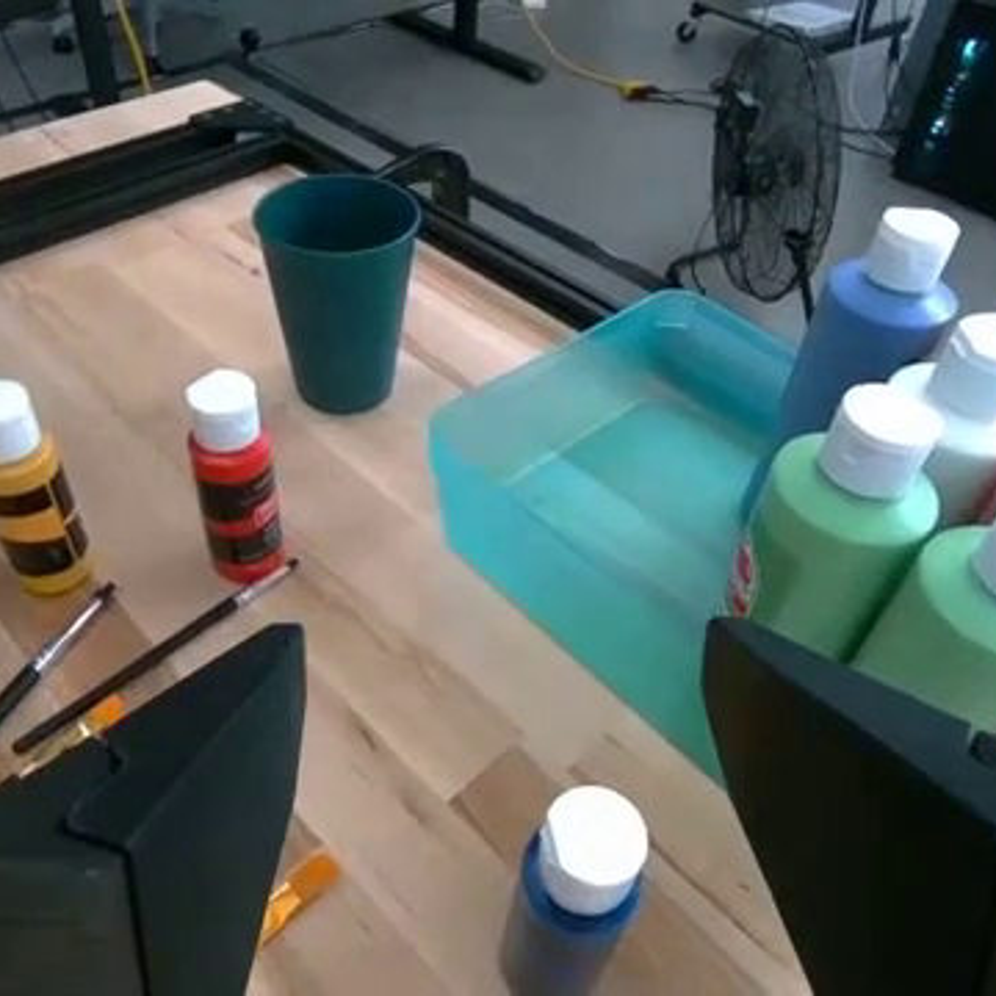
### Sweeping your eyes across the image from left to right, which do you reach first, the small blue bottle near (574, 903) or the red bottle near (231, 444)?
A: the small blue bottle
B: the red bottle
B

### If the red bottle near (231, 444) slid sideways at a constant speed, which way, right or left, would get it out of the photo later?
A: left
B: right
B

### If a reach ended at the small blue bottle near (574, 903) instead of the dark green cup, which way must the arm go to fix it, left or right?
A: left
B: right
A

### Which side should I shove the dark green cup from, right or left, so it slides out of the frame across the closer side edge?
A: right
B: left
A

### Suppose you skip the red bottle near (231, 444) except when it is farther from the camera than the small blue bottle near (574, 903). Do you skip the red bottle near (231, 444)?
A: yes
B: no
B

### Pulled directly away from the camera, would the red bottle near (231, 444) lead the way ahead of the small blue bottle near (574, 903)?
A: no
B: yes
B

